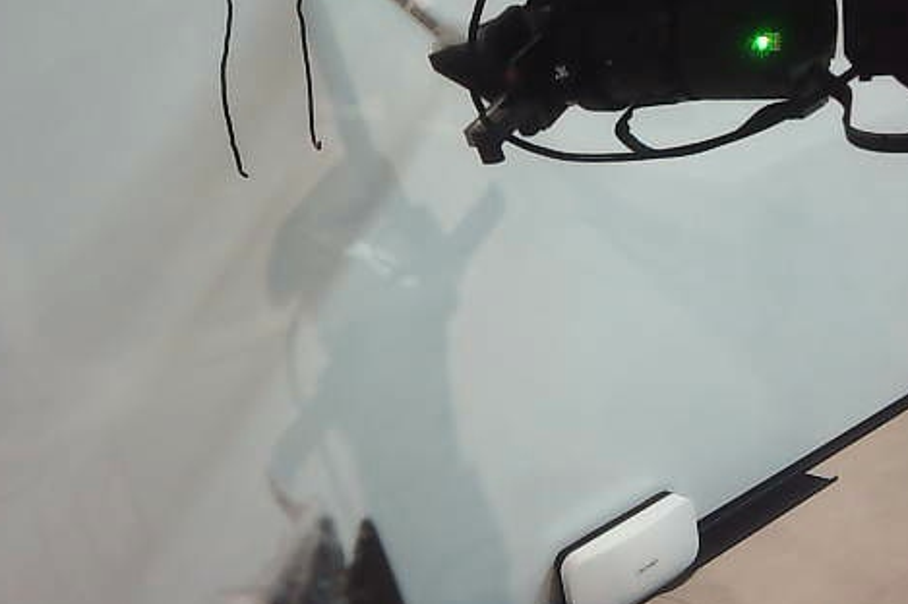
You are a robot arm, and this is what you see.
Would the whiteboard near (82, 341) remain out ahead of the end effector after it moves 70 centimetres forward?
No.
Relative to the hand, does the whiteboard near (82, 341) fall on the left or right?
Left.
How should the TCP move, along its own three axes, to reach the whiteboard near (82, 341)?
Left: 18.7 centimetres, down: 22.9 centimetres, forward: 32.7 centimetres.
